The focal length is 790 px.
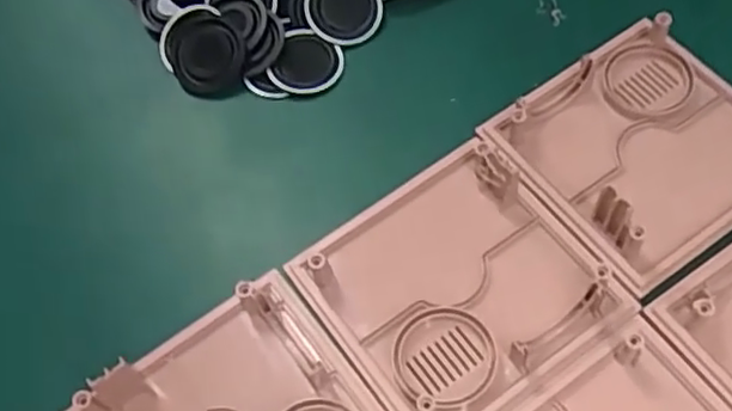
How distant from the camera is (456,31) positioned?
1.369 ft

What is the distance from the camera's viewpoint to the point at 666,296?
31.6 cm

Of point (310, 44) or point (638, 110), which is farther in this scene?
point (310, 44)

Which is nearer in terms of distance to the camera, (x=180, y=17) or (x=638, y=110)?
(x=638, y=110)

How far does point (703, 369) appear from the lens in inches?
11.80

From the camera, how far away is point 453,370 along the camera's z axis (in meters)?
0.311

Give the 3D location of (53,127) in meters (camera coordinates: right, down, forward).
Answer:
(-0.221, -0.055, 0.569)

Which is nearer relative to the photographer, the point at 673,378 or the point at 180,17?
the point at 673,378

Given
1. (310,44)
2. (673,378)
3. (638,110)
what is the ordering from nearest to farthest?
(673,378), (638,110), (310,44)

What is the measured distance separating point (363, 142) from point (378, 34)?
0.193 ft

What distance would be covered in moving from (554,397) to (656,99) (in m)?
0.155

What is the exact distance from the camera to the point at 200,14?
16.15 inches

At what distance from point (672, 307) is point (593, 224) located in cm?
4.9

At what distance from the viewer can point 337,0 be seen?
412 mm

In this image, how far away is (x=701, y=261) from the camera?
323 millimetres

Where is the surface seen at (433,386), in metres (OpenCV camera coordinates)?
(0.027, 0.072, 0.309)

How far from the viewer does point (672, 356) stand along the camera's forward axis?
30.4 centimetres

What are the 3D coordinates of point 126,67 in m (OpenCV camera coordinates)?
(-0.149, -0.085, 0.499)

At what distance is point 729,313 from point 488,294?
9.6 centimetres

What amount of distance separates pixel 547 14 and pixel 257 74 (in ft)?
0.492

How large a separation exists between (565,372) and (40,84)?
420mm

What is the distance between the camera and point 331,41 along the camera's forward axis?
0.408m

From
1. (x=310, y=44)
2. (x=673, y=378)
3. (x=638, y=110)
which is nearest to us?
(x=673, y=378)
